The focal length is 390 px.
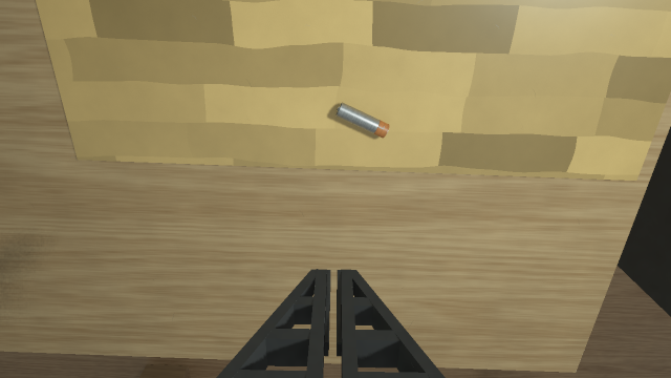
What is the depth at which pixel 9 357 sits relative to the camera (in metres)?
1.620

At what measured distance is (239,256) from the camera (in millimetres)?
451

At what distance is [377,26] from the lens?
343 millimetres

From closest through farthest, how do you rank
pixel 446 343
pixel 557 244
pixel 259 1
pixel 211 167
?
pixel 259 1 → pixel 211 167 → pixel 557 244 → pixel 446 343

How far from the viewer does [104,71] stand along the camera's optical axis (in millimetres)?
366

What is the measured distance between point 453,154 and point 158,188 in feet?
1.007

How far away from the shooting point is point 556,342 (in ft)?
1.613

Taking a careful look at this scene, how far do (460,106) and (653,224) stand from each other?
1.743 feet

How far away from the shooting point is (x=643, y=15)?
1.093 ft

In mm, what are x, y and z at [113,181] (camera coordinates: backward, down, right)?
(-415, -8, -234)

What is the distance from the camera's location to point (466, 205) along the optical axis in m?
0.415

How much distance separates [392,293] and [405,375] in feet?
1.335

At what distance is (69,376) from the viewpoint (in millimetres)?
1657

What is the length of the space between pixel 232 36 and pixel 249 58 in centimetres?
2.3

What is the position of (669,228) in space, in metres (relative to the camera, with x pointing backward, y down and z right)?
(-0.633, 0.063, 0.537)

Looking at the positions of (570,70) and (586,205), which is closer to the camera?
(570,70)

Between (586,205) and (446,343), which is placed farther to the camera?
(446,343)

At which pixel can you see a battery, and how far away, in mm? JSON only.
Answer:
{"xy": [362, 120], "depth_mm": 364}
